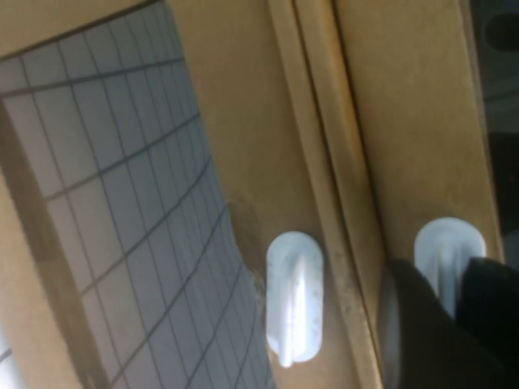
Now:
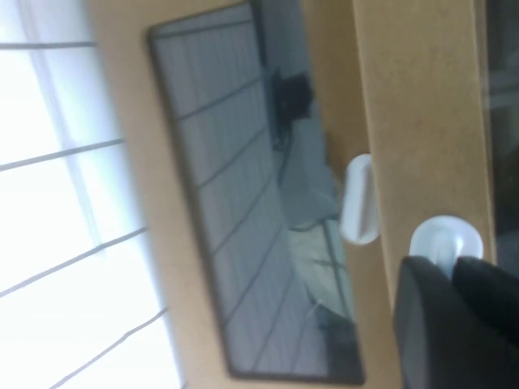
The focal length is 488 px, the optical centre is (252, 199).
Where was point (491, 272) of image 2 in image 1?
on the gripper
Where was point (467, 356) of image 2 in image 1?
on the gripper
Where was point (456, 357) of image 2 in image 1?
on the gripper
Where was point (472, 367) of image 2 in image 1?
on the gripper
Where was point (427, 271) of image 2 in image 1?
on the gripper
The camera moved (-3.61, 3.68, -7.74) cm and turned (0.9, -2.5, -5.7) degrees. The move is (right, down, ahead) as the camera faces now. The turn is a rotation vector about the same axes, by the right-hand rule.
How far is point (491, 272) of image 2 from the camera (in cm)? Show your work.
Match in image 1: it moves with the camera, so can't triangulate
Depth ~ 9.7 cm
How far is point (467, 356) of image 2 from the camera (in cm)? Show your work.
Match in image 1: it moves with the camera, so can't triangulate
Depth ~ 4.5 cm
